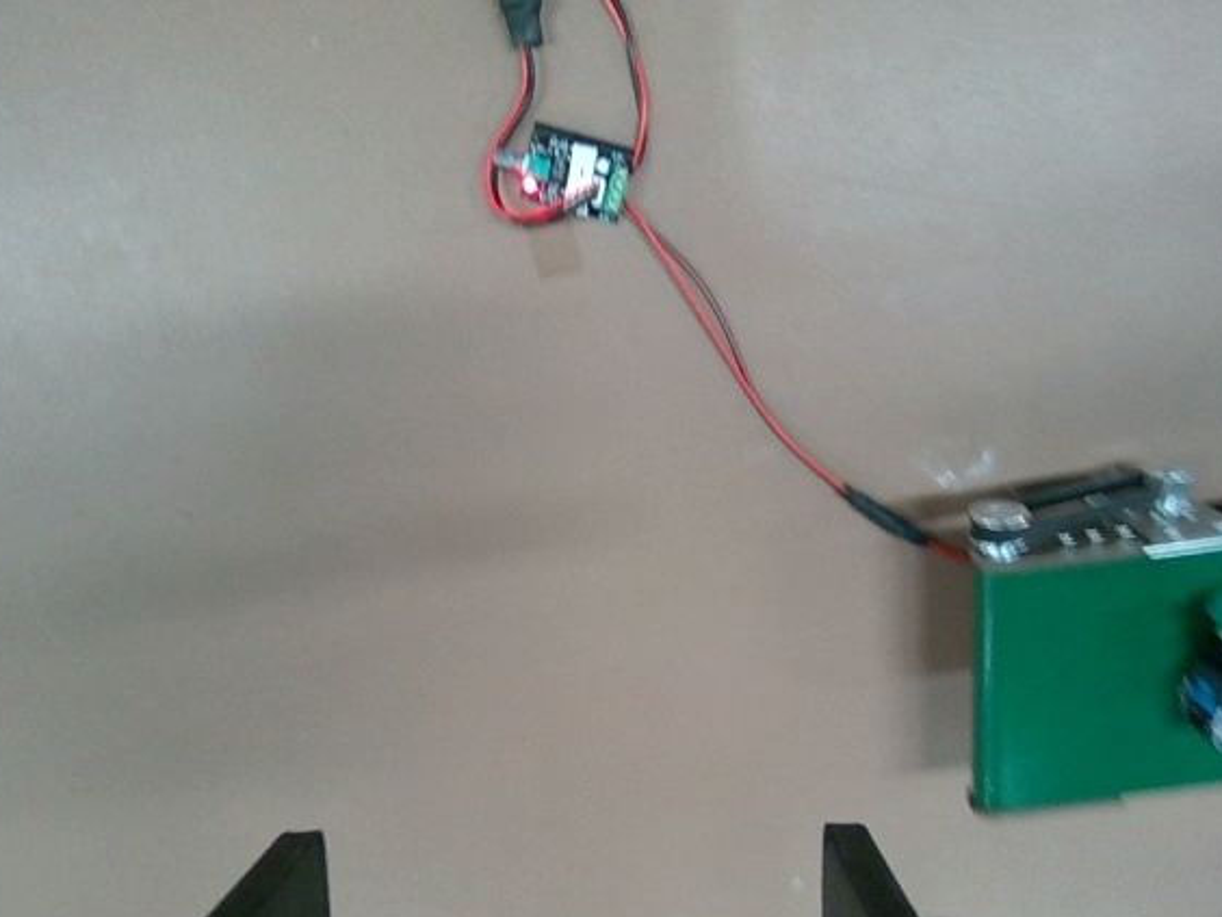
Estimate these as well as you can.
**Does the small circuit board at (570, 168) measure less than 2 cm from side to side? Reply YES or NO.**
NO

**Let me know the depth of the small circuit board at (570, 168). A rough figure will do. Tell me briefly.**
The distance from the camera to the small circuit board at (570, 168) is 16 in.

